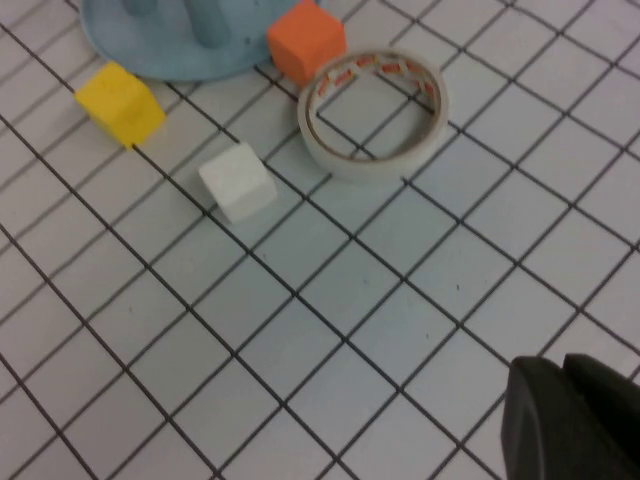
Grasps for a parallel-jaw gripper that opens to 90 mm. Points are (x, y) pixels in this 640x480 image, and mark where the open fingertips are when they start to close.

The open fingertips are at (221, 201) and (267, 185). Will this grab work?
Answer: No

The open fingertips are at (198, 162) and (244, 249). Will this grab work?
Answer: Yes

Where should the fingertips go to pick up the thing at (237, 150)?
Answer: [[202, 216], [281, 167]]

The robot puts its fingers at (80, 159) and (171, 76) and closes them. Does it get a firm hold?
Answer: Yes

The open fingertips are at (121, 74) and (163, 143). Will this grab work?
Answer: Yes

